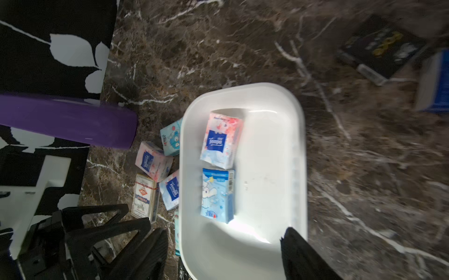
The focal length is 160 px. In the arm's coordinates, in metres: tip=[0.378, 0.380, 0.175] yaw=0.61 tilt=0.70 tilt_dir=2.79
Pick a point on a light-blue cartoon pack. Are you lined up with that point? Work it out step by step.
Light-blue cartoon pack: pixel (217, 200)
Spot straight below the gripper: (269, 190)
Error right in the image ≈ -0.071 m
Error up in the image ≈ -0.016 m
Image right, in the arm's axes = (cos(yaw), sin(yaw)) = (cos(0.61), sin(0.61)) = (0.820, 0.573)
Image up, in the arm's axes = (-sin(yaw), cos(yaw)) = (-0.573, 0.820)
Move = error right × image right + error up × image up = -0.071 × (0.820, 0.573) + (-0.016) × (-0.573, 0.820) = (-0.049, -0.054) m
Goal = tip + move = (0.378, 0.380) + (-0.049, -0.054) = (0.329, 0.326) m
Length of the move = √((-0.049)² + (-0.054)²) = 0.073 m
Lined up (within 0.02 m)? 0.073 ≥ 0.02, so no
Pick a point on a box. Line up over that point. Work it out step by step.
Box: pixel (153, 162)
Spot straight below the gripper: (269, 190)
Error right in the image ≈ -0.213 m
Error up in the image ≈ 0.036 m
Image right, in the arm's axes = (cos(yaw), sin(yaw)) = (cos(0.61), sin(0.61)) = (0.820, 0.573)
Image up, in the arm's axes = (-sin(yaw), cos(yaw)) = (-0.573, 0.820)
Move = error right × image right + error up × image up = -0.213 × (0.820, 0.573) + 0.036 × (-0.573, 0.820) = (-0.195, -0.093) m
Goal = tip + move = (0.378, 0.380) + (-0.195, -0.093) = (0.183, 0.287) m
Length of the move = √((-0.195)² + (-0.093)²) = 0.216 m
Already lined up (within 0.02 m)? 0.216 ≥ 0.02, so no
